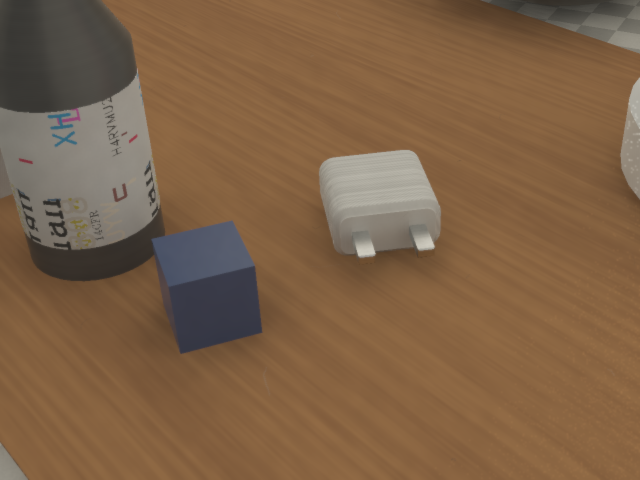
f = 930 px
Please tell me the depth of the block at (207, 286) as seen from the camera.
Answer:
roughly 308 mm
i need the depth for the charger at (379, 204)
Answer:
roughly 350 mm
What's the depth of point (60, 49) in this frame?
Answer:
roughly 308 mm
Let me check the distance from the charger at (379, 204) to the block at (207, 286).
Answer:
roughly 78 mm
At what distance from the camera does point (506, 95) appear?
Answer:
roughly 466 mm
What distance separates point (198, 404) from the camera?
Answer:
roughly 299 mm
Let me know the depth of point (469, 464).
Answer:
roughly 274 mm
